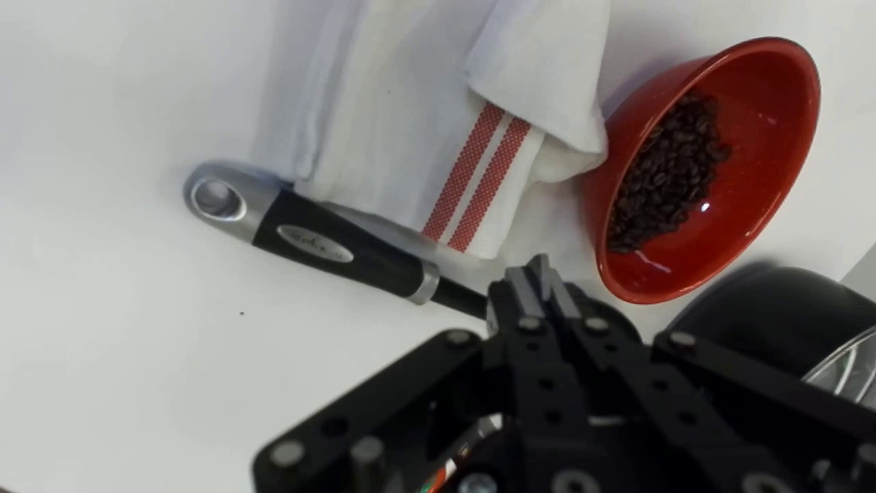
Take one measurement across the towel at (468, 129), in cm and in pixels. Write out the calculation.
Actual size: about 15.0 cm
Edge pixels: (292, 129), (603, 129)
Size in the image = 603 - 292 = 311 px
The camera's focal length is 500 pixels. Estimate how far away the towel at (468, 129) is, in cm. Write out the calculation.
Depth = focal length * actual size / size in the image = 500 * 15.0 / 311 = 24.1 cm
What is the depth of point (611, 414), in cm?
10.8
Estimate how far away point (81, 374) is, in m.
0.239
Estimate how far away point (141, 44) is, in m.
0.184
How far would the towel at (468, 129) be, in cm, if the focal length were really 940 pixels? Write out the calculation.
Depth = focal length * actual size / size in the image = 940 * 15.0 / 311 = 45.3 cm
